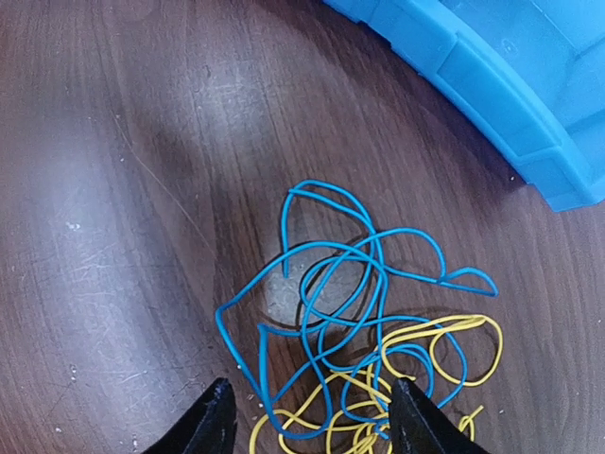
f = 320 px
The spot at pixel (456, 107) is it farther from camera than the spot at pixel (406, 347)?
Yes.

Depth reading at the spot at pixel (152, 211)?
0.141m.

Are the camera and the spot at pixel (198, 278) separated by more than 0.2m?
No.

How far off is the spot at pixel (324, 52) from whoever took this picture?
0.167m.

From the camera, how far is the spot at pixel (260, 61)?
0.160m.

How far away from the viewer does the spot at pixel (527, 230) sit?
0.172m.

